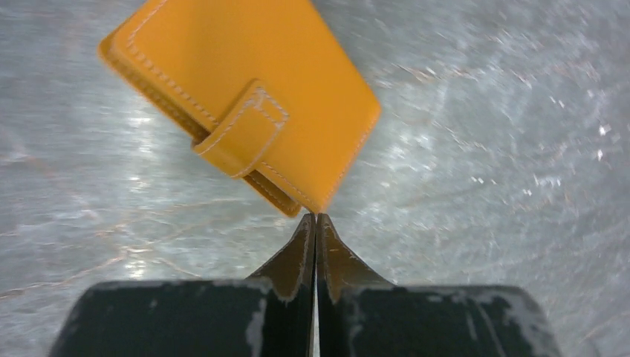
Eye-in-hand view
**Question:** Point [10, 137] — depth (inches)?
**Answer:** The depth is 5.3in.

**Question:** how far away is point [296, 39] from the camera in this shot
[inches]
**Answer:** It's about 4.7in away.

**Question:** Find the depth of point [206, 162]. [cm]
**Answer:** Around 16.7cm.

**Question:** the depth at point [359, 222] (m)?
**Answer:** Approximately 0.220m.

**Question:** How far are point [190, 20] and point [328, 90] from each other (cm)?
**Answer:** ~5.6cm

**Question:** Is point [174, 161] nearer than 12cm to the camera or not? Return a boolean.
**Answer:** False

